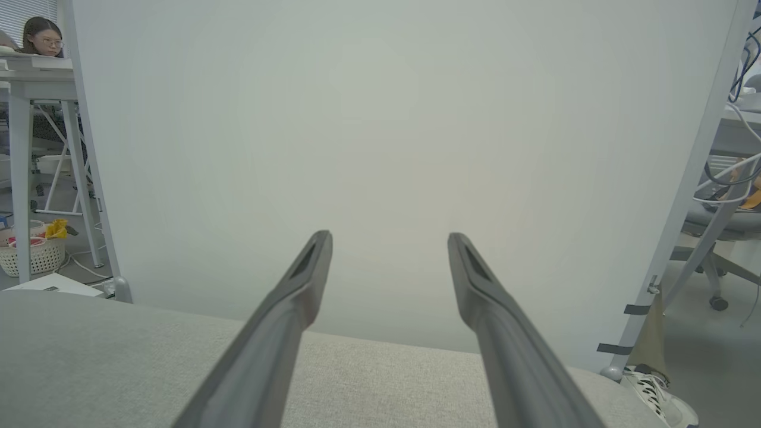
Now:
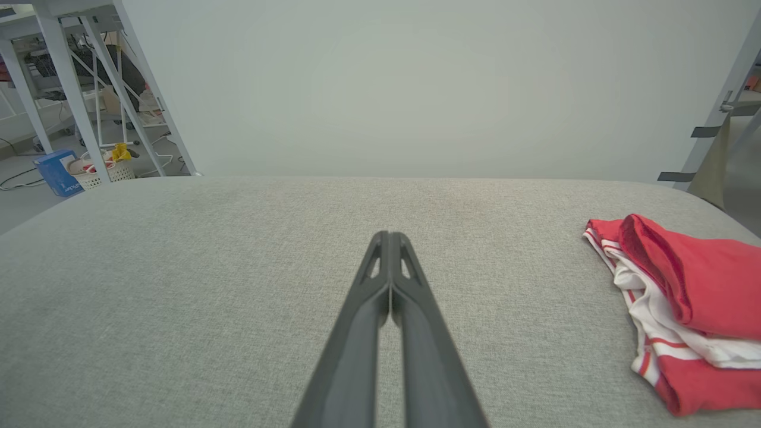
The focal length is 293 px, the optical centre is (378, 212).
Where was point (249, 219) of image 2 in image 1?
[116, 401]
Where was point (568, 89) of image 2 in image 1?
[504, 257]
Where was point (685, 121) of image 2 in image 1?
[617, 294]
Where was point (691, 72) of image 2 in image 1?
[617, 254]
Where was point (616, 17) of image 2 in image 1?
[545, 201]
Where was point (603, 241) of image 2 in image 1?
out of view
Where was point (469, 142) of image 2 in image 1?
[410, 292]
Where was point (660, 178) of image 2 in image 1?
[599, 349]
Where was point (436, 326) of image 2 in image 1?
on the gripper
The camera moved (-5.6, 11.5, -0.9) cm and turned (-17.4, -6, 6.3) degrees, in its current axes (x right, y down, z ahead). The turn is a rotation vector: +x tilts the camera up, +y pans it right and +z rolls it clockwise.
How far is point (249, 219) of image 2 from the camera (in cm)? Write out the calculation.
Match in image 1: (116, 401)
Lens distortion: too large to triangulate
Estimated depth ≈ 37.5 cm
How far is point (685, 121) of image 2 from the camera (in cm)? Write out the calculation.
Match in image 1: (617, 294)
Lens distortion: too large to triangulate
Estimated depth ≈ 50.0 cm
